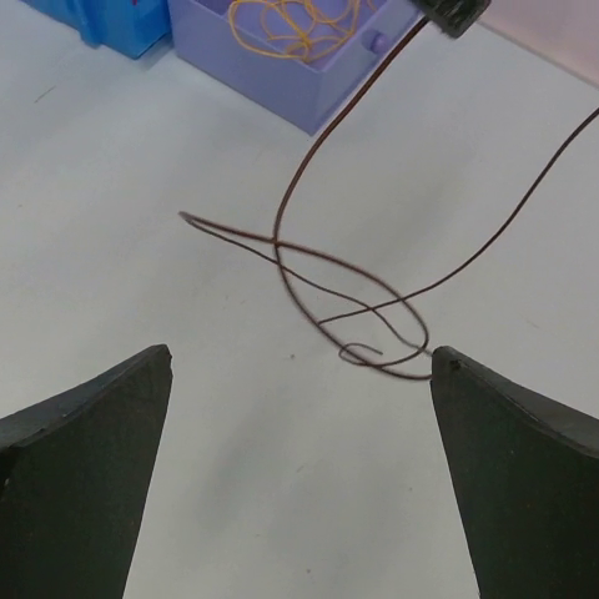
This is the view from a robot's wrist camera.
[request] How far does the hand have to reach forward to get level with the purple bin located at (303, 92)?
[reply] 0.328 m
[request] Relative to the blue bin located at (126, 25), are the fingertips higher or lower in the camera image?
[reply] lower
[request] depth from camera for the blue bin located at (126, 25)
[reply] 0.433 m
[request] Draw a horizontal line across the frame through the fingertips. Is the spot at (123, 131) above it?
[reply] yes
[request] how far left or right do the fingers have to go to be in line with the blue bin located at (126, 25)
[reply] 0.156 m left
